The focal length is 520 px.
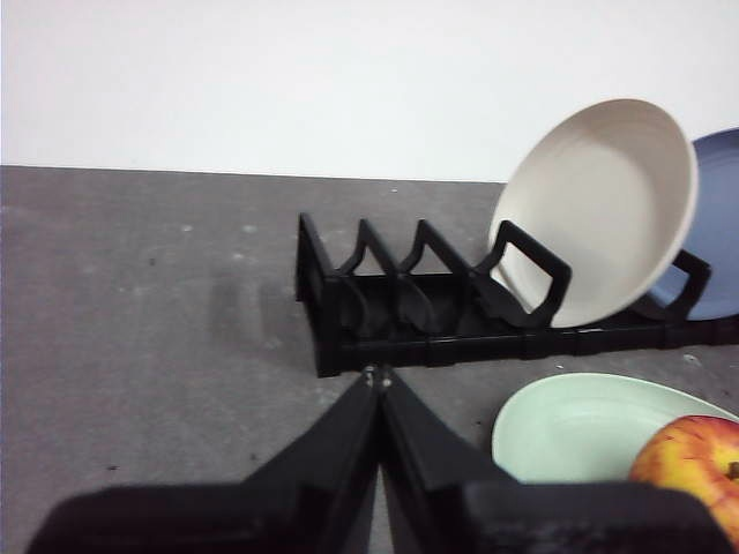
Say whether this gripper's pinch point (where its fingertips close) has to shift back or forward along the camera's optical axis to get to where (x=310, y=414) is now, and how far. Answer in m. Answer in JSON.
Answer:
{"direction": "forward", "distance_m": 0.199}

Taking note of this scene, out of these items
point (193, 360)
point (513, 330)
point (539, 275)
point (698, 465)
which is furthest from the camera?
point (539, 275)

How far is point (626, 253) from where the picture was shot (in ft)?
1.338

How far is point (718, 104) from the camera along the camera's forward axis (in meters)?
0.915

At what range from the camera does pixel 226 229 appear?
0.564 m

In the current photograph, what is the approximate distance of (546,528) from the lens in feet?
0.170

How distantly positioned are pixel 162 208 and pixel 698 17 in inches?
33.14

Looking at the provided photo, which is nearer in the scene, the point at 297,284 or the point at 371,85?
the point at 297,284

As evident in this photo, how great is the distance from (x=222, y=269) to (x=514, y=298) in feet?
0.866

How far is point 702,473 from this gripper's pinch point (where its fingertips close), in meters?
0.188

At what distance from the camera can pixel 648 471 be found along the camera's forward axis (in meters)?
0.258

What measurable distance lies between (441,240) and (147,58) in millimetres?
468

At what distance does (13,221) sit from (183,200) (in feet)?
0.550

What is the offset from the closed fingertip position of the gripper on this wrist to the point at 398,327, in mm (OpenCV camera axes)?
(16, 12, 277)

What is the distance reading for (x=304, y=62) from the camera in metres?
0.696

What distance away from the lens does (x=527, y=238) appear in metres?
0.446

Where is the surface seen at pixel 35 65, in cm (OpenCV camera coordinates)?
(-40.4, -25.1, 61.9)

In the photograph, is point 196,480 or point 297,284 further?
point 297,284

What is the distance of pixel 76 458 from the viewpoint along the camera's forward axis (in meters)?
0.279

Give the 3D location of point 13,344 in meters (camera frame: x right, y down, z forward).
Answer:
(-0.245, 0.045, 0.353)

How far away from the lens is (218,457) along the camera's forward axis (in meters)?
0.292

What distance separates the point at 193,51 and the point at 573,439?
61.3cm

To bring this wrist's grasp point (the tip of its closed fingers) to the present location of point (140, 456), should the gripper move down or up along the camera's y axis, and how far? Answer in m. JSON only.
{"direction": "down", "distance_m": 0.070}

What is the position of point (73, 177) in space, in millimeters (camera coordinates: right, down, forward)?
(-369, -122, 638)

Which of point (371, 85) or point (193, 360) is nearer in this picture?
point (193, 360)

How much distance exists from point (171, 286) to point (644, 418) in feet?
1.232

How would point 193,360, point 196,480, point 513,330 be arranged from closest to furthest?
point 196,480 → point 193,360 → point 513,330
